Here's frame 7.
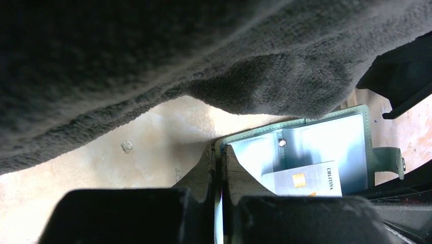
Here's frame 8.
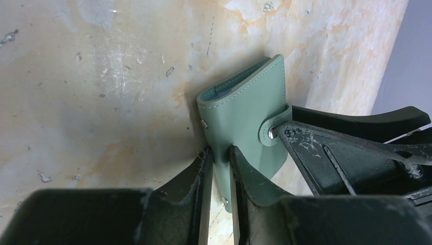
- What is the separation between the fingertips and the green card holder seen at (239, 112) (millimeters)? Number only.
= 30
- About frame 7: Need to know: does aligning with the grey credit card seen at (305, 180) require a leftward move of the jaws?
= No
